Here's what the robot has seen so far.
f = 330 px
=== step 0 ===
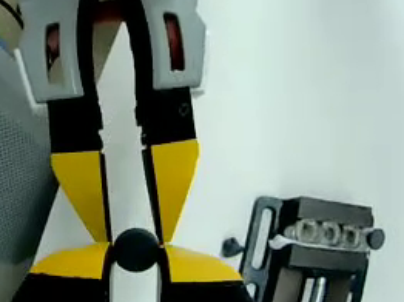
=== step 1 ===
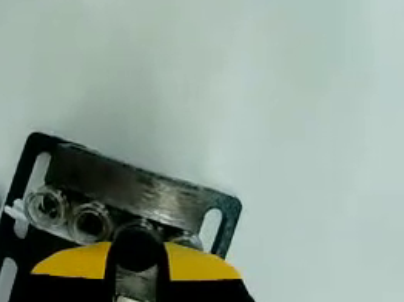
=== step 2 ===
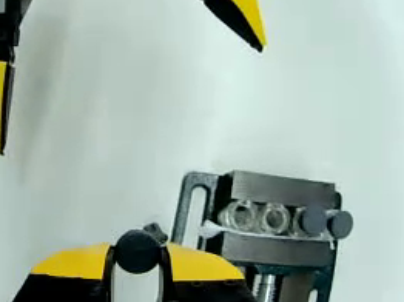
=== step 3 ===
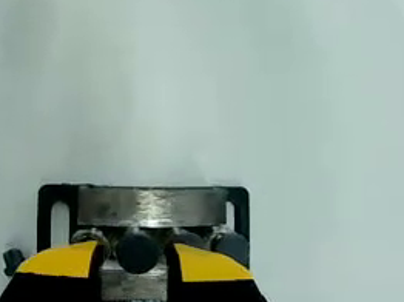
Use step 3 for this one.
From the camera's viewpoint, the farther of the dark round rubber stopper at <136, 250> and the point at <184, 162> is the point at <184, 162>.
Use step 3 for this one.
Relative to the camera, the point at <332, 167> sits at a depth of 0.25 m.
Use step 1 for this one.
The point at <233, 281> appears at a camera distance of 0.09 m.
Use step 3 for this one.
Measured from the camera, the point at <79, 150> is 0.20 m away.
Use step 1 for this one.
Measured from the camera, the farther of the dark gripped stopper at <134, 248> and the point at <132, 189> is the point at <132, 189>.
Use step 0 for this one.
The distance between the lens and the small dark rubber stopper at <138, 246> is 0.13 m.
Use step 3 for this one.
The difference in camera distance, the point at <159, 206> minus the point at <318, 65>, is -0.10 m.
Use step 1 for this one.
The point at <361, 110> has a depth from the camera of 0.23 m.
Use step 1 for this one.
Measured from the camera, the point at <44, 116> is 0.19 m away.
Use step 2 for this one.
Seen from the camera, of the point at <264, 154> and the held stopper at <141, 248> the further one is the point at <264, 154>.
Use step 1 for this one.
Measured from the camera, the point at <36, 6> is 0.19 m away.
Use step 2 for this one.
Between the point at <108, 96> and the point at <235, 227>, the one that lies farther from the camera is the point at <108, 96>.
